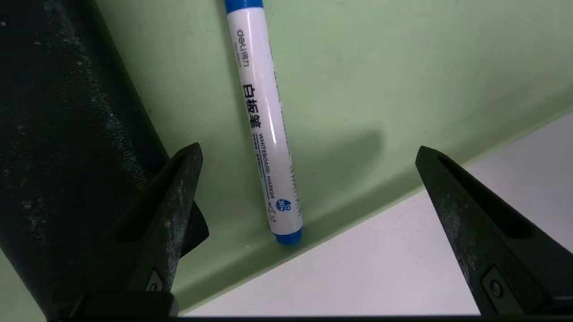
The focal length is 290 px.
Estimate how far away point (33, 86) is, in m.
0.09
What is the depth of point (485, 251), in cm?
8.0
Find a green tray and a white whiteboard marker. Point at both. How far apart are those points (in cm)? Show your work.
Green tray: pixel (402, 67), depth ≈ 13.9 cm
White whiteboard marker: pixel (268, 133), depth ≈ 12.3 cm
Difference in the image plane ≈ 7.2 cm
Depth difference = 13.9 − 12.3 = 1.6 cm
Straight-line distance = √(difference in the image plane² + depth difference²) = √(7.2² + 1.6²) = 7.4 cm
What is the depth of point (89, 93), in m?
0.10
